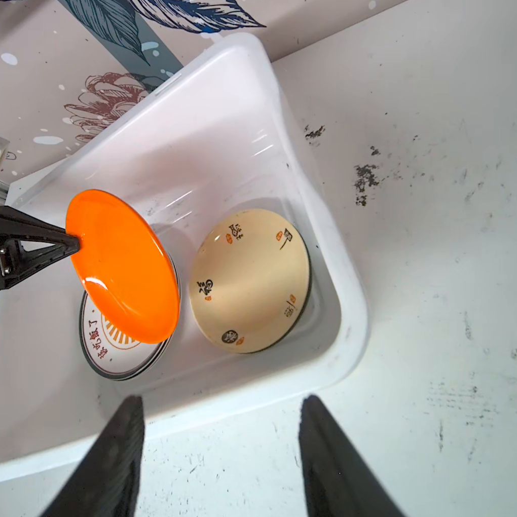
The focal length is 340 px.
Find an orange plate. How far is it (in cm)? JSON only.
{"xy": [122, 265], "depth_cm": 34.0}
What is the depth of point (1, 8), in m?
0.478
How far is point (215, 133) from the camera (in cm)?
42.9
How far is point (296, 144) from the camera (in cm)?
27.3
